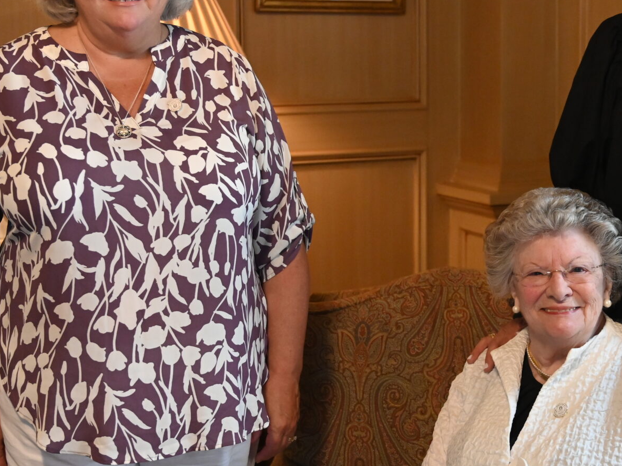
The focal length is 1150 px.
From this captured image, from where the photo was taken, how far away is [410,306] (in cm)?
223

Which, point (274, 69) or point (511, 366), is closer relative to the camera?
point (511, 366)

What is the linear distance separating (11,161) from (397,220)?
9.08ft

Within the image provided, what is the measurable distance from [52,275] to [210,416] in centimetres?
32

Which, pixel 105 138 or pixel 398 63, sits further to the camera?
pixel 398 63

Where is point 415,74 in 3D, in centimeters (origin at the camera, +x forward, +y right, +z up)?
(436, 40, 61)

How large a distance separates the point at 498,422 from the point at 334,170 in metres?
2.60

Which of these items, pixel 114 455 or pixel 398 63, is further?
pixel 398 63

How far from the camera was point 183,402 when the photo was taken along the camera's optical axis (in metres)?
1.77

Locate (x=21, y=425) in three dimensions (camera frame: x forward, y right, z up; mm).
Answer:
(1828, -439, -294)

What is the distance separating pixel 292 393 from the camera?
6.44ft

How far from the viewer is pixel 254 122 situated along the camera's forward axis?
1.86m

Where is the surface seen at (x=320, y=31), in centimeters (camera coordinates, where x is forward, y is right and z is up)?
(420, 4, 74)

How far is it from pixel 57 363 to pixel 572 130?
0.91m

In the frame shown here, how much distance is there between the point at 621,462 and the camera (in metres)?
1.62

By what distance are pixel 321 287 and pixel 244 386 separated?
8.22ft

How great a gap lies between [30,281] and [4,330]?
0.12 m

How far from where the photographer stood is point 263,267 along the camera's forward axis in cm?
195

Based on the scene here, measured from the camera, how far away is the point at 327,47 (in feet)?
13.9

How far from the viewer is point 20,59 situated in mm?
1787

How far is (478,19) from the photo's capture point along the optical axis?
4243 mm
